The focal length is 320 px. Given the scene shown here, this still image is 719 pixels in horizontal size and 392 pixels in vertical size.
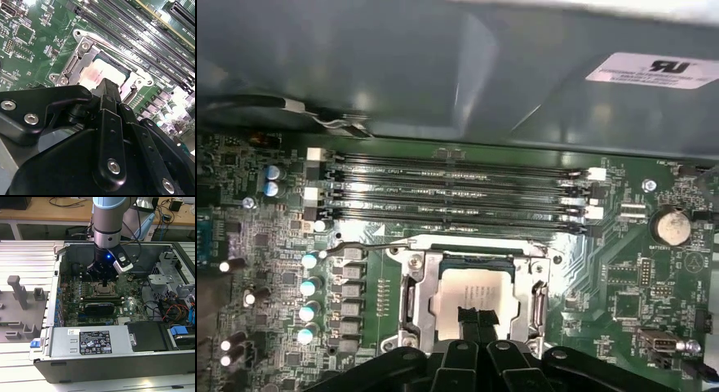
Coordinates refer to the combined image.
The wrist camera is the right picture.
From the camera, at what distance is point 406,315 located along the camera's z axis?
183mm

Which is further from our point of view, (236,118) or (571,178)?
(571,178)

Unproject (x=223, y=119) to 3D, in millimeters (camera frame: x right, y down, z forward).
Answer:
(-107, -37, 145)

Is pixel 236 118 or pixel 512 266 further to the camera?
pixel 512 266

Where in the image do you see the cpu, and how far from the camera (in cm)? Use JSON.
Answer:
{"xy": [474, 292], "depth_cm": 18.0}

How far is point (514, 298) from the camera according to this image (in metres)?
0.182

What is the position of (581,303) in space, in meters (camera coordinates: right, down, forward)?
(0.074, 0.062, 0.192)

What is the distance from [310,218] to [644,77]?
0.512 ft

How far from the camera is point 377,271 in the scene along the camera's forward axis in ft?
0.609

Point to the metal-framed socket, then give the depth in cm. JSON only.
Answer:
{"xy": [410, 286], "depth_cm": 18.2}

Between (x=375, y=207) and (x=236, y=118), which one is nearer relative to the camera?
(x=236, y=118)

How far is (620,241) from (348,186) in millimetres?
163

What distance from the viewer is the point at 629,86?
0.088m

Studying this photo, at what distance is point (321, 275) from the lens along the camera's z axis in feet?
0.605

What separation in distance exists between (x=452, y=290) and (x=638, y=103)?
12.8cm

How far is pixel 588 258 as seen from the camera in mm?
191

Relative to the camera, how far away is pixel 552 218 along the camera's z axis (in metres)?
0.188

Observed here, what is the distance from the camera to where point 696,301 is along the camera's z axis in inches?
7.68

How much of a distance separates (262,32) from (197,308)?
14.6cm
